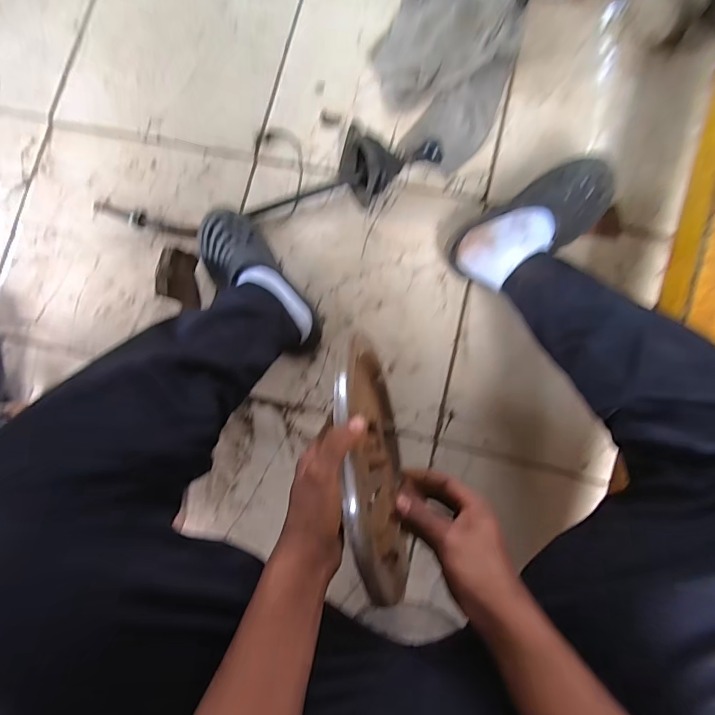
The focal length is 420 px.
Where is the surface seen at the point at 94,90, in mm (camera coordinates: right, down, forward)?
(-462, -468, 739)

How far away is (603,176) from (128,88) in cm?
79.1

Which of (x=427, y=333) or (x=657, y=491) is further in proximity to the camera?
(x=427, y=333)

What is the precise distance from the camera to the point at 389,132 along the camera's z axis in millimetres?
708

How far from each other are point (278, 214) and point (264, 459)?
40.5cm

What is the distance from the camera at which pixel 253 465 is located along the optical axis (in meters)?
0.67

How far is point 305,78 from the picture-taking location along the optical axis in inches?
28.28

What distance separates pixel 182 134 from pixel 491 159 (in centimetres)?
52.8

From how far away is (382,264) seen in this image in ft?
2.27

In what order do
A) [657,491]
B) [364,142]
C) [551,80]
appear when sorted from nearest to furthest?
[657,491] < [364,142] < [551,80]

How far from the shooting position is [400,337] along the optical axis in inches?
26.60

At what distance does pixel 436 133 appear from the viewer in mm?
699

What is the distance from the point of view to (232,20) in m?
0.74

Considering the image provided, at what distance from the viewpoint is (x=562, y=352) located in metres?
0.49

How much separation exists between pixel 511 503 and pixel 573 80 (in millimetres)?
700

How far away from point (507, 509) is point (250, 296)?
492 mm

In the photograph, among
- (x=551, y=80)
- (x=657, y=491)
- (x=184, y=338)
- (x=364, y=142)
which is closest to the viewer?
(x=657, y=491)

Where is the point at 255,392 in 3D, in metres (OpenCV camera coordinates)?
(-0.165, 0.057, 0.680)

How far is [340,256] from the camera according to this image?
2.282 feet

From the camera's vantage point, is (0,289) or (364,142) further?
(0,289)

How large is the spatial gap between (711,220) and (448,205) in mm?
345

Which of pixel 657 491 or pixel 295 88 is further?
pixel 295 88

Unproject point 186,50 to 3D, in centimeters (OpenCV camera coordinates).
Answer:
(-30.1, -54.0, 74.1)
